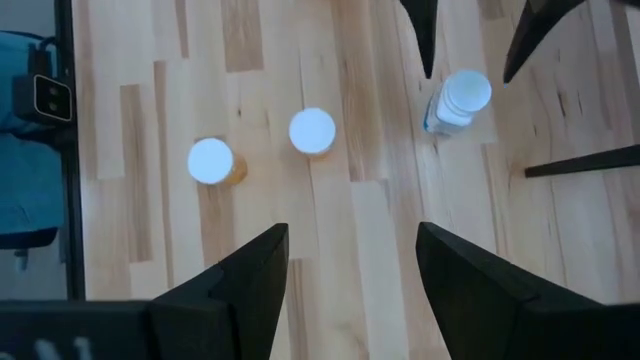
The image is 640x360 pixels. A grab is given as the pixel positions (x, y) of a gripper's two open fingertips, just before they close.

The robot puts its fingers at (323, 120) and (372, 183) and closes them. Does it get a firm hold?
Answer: No

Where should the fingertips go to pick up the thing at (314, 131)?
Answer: [[283, 145], [344, 130]]

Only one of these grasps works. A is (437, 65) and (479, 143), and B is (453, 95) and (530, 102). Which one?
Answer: A

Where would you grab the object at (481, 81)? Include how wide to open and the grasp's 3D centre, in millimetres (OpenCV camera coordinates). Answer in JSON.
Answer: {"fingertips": [[433, 79], [479, 129]], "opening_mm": 67, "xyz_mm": [132, -78, 321]}

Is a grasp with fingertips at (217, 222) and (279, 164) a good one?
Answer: No

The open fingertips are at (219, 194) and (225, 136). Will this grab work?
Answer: Yes

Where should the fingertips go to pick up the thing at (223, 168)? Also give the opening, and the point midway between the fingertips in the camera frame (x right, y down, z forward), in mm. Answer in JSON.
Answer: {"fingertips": [[209, 194], [233, 137]], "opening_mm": 65, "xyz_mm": [-108, -18, 343]}

